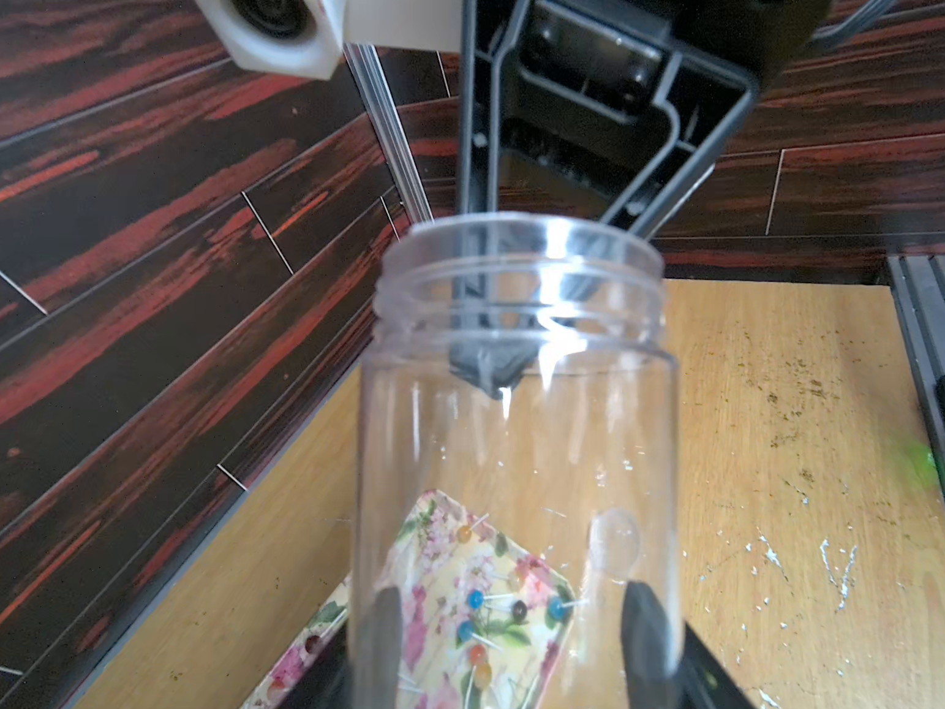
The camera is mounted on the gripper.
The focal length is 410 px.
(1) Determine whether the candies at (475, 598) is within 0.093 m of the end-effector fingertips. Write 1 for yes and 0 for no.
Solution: 1
